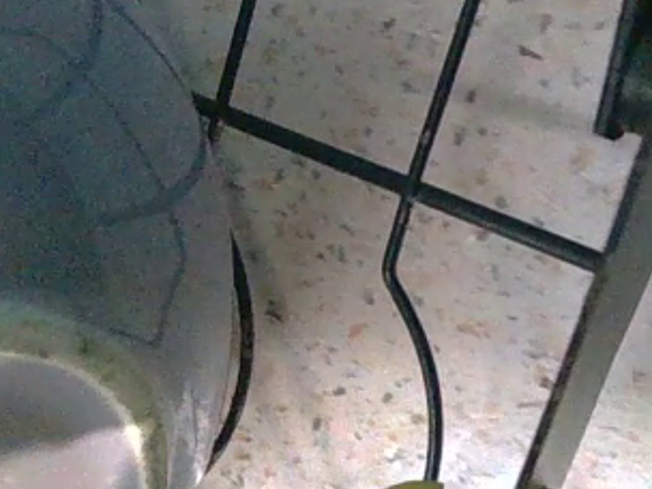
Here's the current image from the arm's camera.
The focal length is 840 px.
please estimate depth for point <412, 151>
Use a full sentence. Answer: In this image, the depth of point <412, 151> is roughly 14.6 centimetres.
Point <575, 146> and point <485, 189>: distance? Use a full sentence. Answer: The Euclidean distance from point <575, 146> to point <485, 189> measures 1.7 centimetres.
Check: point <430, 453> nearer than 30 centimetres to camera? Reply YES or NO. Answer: YES
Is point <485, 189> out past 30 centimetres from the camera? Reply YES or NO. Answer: NO
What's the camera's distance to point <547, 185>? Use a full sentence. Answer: Along the camera's viewing axis, point <547, 185> is 13.4 centimetres out.
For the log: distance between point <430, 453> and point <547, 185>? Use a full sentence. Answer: As the crow flies, point <430, 453> to point <547, 185> is 5.2 centimetres.
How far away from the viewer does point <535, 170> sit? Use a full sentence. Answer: Point <535, 170> sits 13.5 centimetres from the camera.
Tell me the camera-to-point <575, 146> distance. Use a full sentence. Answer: Measured from the camera, point <575, 146> is 13.0 centimetres away.
